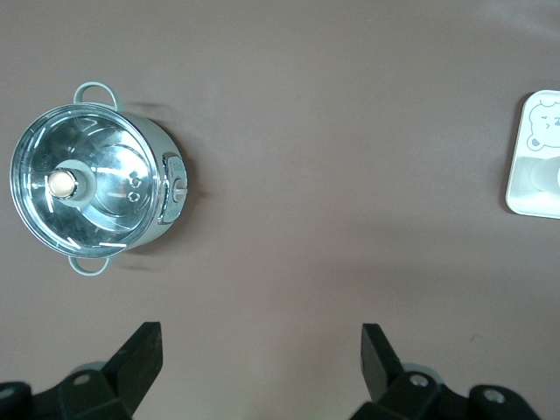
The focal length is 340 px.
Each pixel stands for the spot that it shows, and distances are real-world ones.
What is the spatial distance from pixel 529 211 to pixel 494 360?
298mm

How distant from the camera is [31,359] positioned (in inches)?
28.12

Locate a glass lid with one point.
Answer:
[79,179]

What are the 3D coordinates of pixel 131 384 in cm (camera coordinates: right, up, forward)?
(-5.6, -6.3, 12.4)

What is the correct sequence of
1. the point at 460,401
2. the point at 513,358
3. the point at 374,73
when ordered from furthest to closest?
the point at 513,358 → the point at 374,73 → the point at 460,401

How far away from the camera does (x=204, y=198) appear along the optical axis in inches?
25.78

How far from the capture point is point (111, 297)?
2.260ft

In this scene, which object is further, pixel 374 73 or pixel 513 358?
pixel 513 358

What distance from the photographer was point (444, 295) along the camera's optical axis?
649 mm

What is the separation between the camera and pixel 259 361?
0.687 m

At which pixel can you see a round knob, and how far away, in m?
[60,181], 0.471 m

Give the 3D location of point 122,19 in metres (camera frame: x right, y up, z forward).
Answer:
(-0.299, 0.362, 0.626)

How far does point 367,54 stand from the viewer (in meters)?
0.609

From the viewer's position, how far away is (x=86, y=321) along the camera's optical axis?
0.698 m

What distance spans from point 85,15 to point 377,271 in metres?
0.733

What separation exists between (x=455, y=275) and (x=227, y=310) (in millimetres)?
447

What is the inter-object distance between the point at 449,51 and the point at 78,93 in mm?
629

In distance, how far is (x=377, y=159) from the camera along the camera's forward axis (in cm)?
62.8
